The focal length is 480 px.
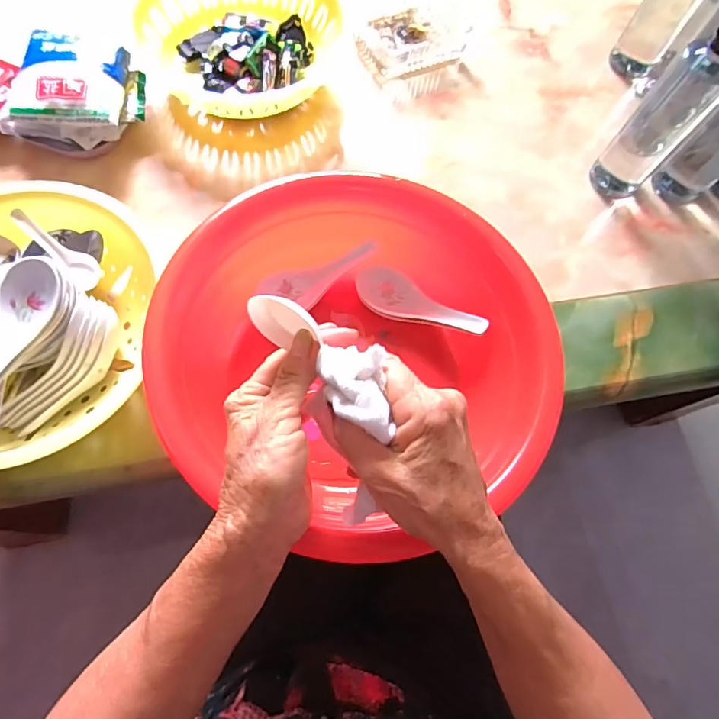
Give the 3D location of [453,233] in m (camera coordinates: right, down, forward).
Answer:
(0.077, -0.107, 0.417)

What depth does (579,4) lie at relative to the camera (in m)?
0.693

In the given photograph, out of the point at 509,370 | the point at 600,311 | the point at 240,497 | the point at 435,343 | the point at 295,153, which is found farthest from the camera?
the point at 295,153

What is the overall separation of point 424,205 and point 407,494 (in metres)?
0.264

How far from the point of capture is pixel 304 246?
1.429 ft

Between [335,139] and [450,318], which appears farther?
[335,139]

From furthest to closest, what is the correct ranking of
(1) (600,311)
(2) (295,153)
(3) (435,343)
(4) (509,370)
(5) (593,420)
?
(5) (593,420), (2) (295,153), (1) (600,311), (3) (435,343), (4) (509,370)

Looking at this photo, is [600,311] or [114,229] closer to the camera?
[114,229]

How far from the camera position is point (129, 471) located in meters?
0.387

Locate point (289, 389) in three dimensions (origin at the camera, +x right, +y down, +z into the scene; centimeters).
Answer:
(-4.1, 1.7, 26.8)

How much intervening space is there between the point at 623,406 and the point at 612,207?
1.690 feet

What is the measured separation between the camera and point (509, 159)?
1.879 ft

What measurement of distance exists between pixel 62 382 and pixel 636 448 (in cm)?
97.4

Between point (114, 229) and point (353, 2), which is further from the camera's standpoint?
point (353, 2)

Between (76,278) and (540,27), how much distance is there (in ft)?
2.189

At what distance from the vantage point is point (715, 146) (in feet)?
1.754

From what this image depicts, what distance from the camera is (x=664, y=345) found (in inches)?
19.44

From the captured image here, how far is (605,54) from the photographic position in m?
0.655

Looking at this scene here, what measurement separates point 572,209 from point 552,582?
0.673 m

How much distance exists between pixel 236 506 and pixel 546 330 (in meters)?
0.265

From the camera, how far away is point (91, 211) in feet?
1.385

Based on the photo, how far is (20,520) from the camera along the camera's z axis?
71.2 centimetres

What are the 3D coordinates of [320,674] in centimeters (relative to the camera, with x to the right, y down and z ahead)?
(-3.3, 24.8, 38.1)
